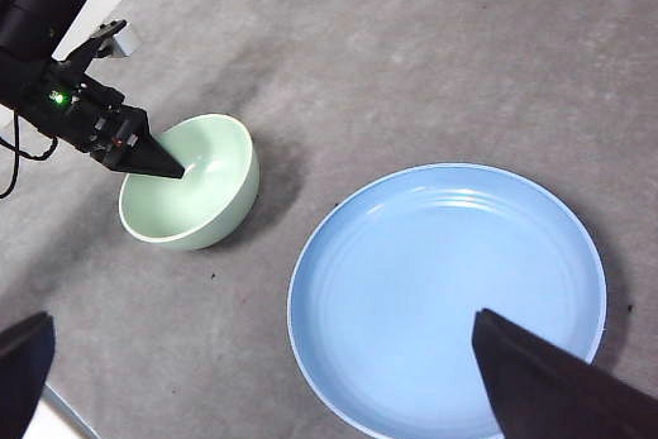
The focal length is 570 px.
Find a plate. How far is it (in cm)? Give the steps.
Location: (449, 301)
Endpoints: (326, 404), (559, 200)
Span in the image = √((559 - 326)² + (404 - 200)²) = 310 px
Actual span ≈ 19.5 cm
Distance from the camera = focal length · actual span / span in the image = 570 · 19.5 / 310 = 35.9 cm
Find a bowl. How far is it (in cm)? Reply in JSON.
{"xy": [195, 187], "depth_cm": 54.5}
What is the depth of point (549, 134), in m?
0.42
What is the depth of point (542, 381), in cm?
9.6
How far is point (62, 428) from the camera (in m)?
0.46
